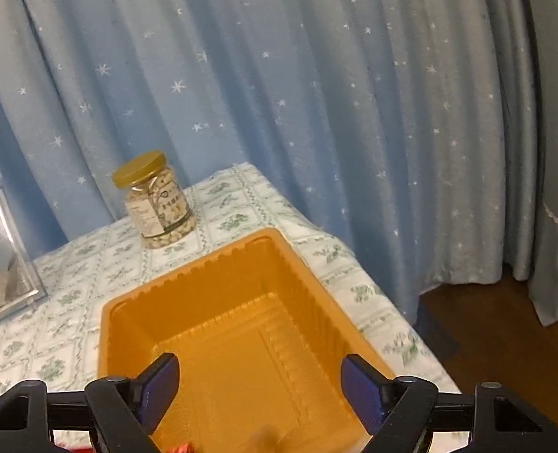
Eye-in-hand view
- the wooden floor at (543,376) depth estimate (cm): 91.6
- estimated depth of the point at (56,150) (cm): 71.6
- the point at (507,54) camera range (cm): 90.1
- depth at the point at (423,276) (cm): 131.5
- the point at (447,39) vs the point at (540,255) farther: point at (540,255)
